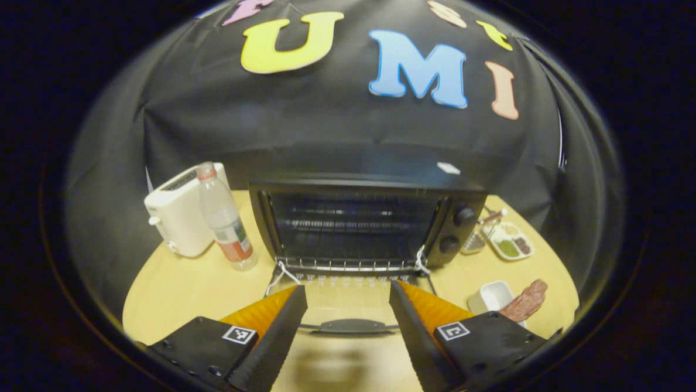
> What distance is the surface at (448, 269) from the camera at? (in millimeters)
309 millimeters
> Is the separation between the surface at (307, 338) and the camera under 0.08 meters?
nope
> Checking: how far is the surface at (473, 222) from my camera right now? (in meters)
0.240 meters
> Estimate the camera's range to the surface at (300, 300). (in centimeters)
11.9 centimeters
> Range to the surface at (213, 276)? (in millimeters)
274 millimeters
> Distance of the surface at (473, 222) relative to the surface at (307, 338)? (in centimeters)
31.9 centimeters
